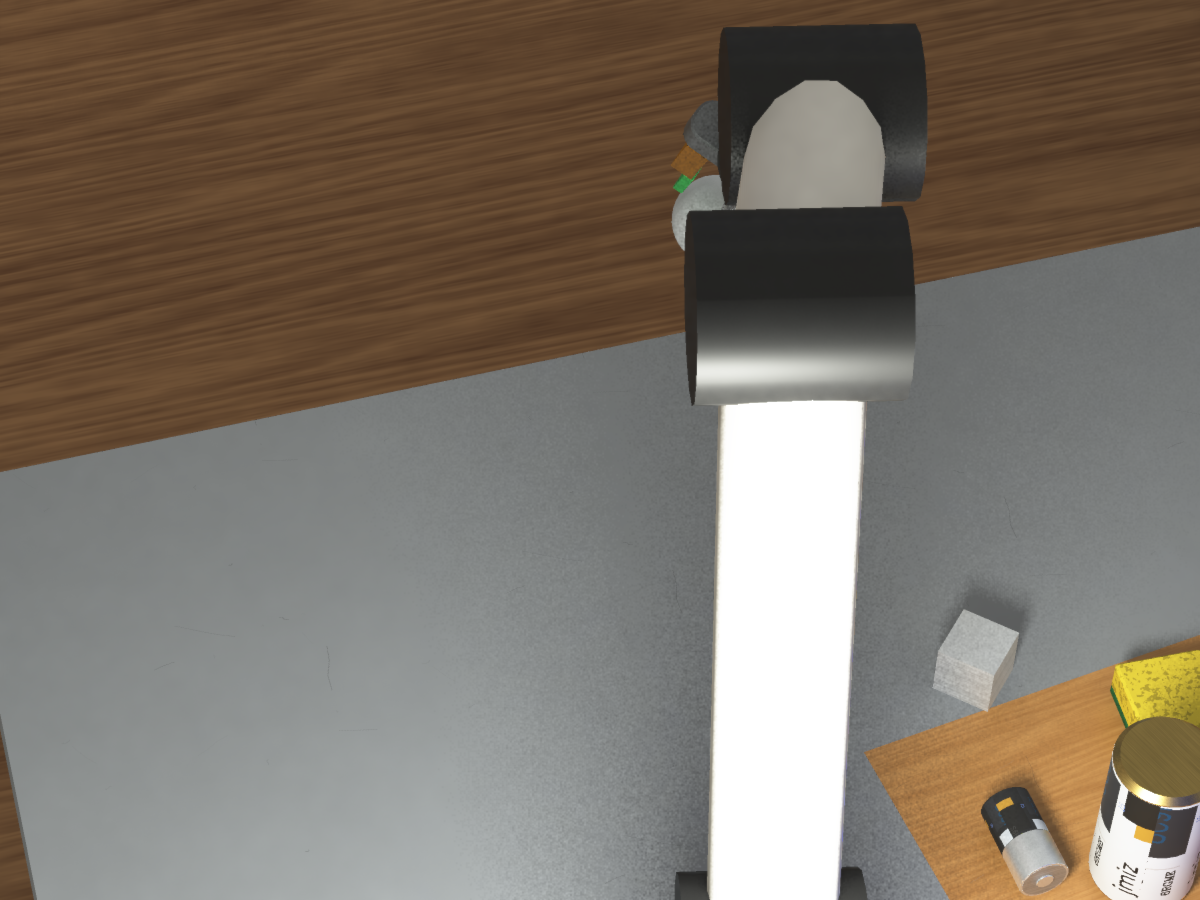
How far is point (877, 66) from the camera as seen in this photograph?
1.59 meters

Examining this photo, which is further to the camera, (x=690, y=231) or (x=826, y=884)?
(x=826, y=884)

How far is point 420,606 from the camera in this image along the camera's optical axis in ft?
6.89

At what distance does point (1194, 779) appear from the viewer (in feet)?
6.12

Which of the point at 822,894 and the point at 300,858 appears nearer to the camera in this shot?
the point at 822,894

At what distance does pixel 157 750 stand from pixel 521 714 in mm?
236

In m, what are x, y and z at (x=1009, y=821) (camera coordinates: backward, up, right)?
(-1.955, -0.232, 0.255)

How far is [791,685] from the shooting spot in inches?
61.20

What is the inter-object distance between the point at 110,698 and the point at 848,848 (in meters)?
0.49

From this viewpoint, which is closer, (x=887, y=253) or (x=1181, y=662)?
(x=887, y=253)

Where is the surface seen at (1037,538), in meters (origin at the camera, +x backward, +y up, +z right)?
(-2.145, -0.061, 0.299)

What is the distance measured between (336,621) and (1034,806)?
478 millimetres

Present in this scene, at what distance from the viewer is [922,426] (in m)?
2.21

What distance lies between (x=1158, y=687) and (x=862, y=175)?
0.62 metres

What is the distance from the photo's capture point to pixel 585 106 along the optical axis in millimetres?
3313

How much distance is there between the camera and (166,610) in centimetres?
209.7

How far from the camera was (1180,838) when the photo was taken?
74.22 inches
